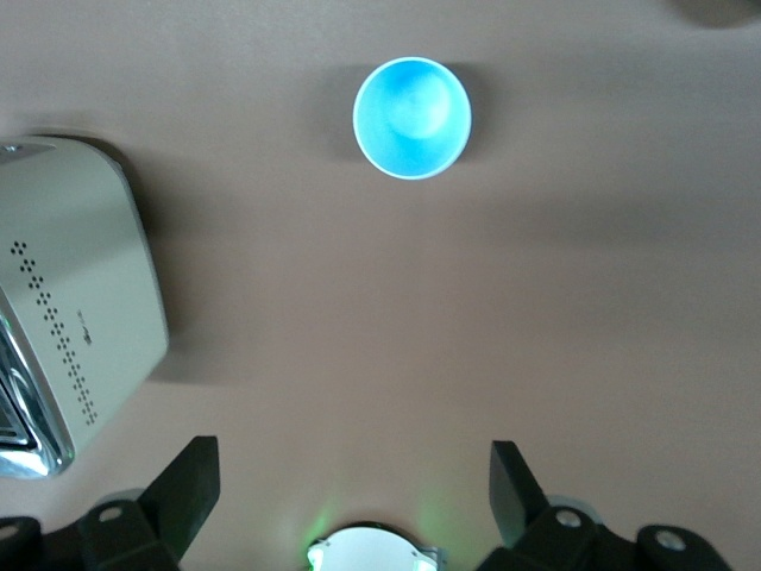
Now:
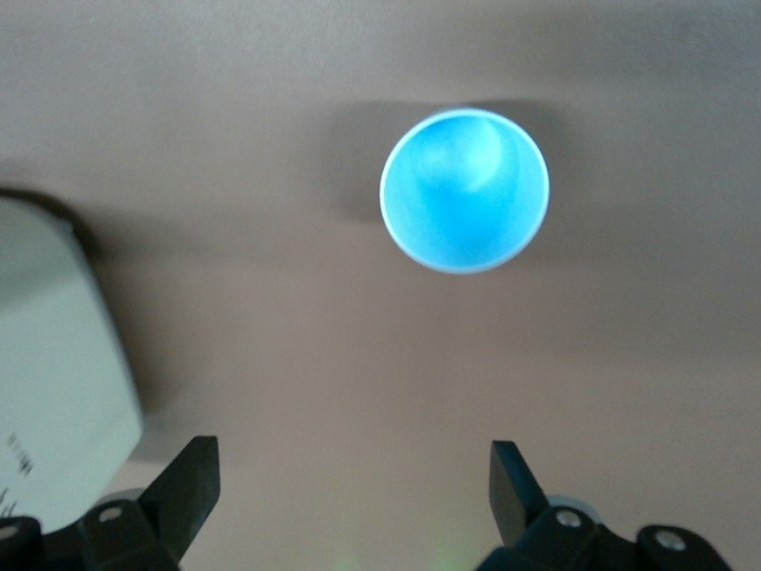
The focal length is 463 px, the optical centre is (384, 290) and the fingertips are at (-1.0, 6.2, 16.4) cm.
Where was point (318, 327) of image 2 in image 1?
[312, 253]
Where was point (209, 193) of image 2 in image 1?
[230, 139]
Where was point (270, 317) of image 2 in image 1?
[274, 244]
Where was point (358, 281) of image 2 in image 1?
[343, 211]
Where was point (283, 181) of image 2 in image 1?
[286, 129]
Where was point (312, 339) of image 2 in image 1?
[307, 264]
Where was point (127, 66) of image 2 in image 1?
[173, 37]
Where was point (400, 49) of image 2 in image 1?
[374, 25]
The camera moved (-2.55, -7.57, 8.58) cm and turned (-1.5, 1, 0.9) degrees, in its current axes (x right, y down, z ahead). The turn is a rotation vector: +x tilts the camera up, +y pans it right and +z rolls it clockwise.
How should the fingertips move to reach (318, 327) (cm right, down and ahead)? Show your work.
Same point in image 1: (312, 253)
Lens distortion: small
With the camera's turn undone = (312, 253) rotated by (1.5, -1, -0.9) degrees = (303, 242)
Disparity in y = 242 − 327 = -85 px
Pixels from centre = 242 − 290 = -48 px
Depth = (focal length × move down − pixels from centre × move ahead) ÷ disparity = (463 × (-7.57) − (-48) × 8.58) ÷ (-85) = (-3504.91 − (-411.84)) ÷ (-85) = -3093.07 ÷ (-85) = 36.4 cm
Right of the camera = (x − centre x) × depth ÷ focal length = (318 − 384) × 36.4 ÷ 463 = -5.2 cm
Down from the camera = (y − centre y) × depth ÷ focal length = (327 − 290) × 36.4 ÷ 463 = 2.9 cm
Offset = (right, down, depth) − fingertips = (-5.2, 2.9, 36.4) − (-1.0, 6.2, 16.4) = (-4.2, -3.3, 20.0) cm
Between the fingers? no
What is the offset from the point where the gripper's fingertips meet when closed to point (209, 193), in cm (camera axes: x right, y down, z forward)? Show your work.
Same point in image 1: (230, 139)
Lens distortion: small
With the camera's turn undone = (230, 139) rotated by (1.5, -1, -0.9) degrees = (217, 127)
Disparity in y = 127 − 193 = -66 px
Pixels from centre = 127 − 290 = -163 px
Depth = (focal length × move down − pixels from centre × move ahead) ÷ disparity = (463 × (-7.57) − (-163) × 8.58) ÷ (-66) = (-3504.91 − (-1398.54)) ÷ (-66) = -2106.37 ÷ (-66) = 31.9 cm
Right of the camera = (x − centre x) × depth ÷ focal length = (209 − 384) × 31.9 ÷ 463 = -12.1 cm
Down from the camera = (y − centre y) × depth ÷ focal length = (193 − 290) × 31.9 ÷ 463 = -6.7 cm
Offset = (right, down, depth) − fingertips = (-12.1, -6.7, 31.9) − (-1.0, 6.2, 16.4) = (-11.1, -12.9, 15.5) cm
Between the fingers? no
